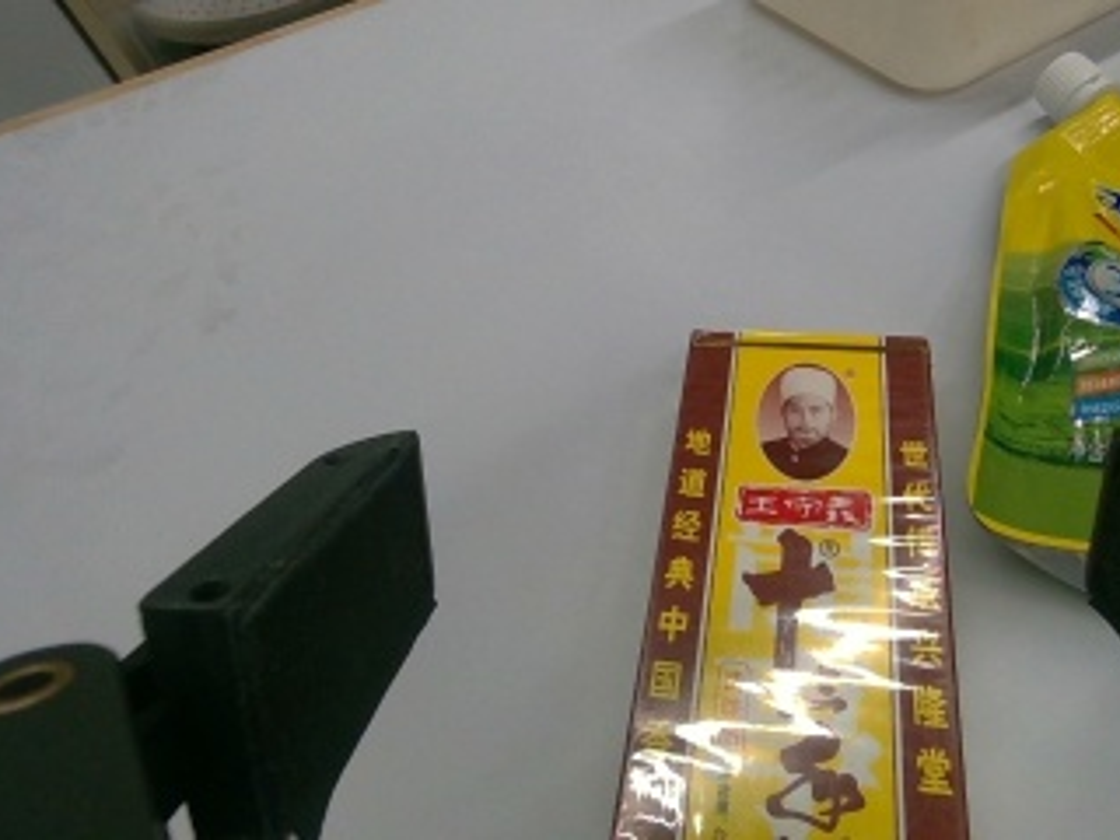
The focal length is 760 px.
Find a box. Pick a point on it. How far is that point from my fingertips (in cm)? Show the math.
Where the fingertips would meet: at (741, 470), depth ≈ 11.4 cm
Box: at (796, 698), depth ≈ 13.6 cm
Forward = object depth − fingertip depth = 13.6 − 11.4 = 2.2 cm
Right of the fingertips ≈ 1.2 cm
Down from the fingertips ≈ 4.2 cm
Straight-line distance = √(forward² + right² + down²) = √(2.2² + 1.2² + 4.2²) = 4.9 cm
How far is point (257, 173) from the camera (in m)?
0.29
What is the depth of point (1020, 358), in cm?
18.2
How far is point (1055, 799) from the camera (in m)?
0.14
